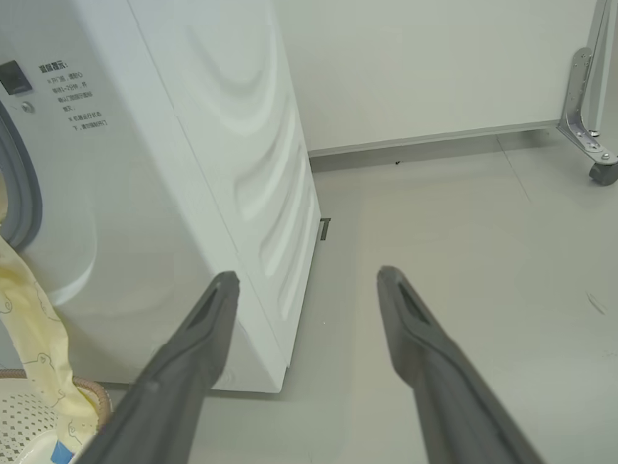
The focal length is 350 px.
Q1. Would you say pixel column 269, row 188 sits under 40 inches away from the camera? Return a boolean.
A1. true

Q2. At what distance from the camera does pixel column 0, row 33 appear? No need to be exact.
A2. 9 inches

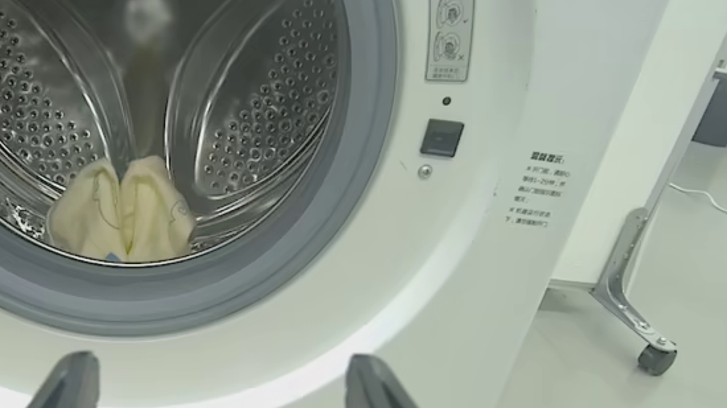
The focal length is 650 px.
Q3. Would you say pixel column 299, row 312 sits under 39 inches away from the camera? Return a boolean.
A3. true

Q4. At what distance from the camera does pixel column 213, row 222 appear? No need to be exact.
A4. 21 inches

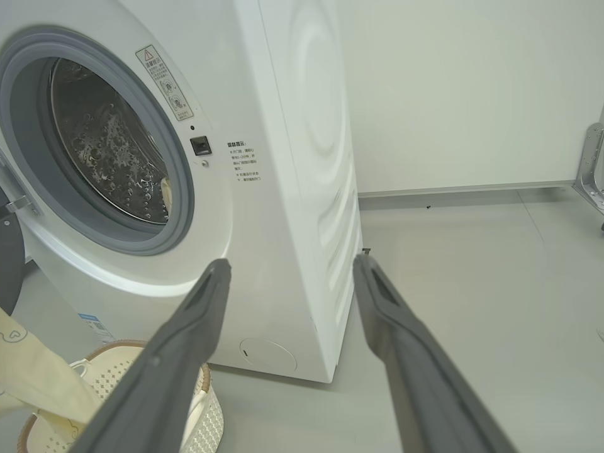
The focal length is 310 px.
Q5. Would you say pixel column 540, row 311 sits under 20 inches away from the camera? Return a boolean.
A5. false

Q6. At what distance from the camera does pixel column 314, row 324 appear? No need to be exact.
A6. 18 inches

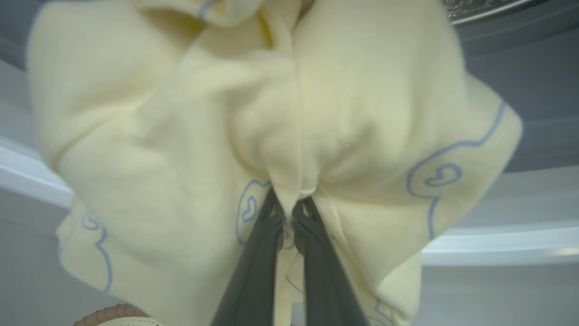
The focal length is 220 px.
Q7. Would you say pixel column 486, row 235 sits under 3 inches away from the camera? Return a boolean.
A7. false

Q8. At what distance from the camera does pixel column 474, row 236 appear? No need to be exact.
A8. 5 inches

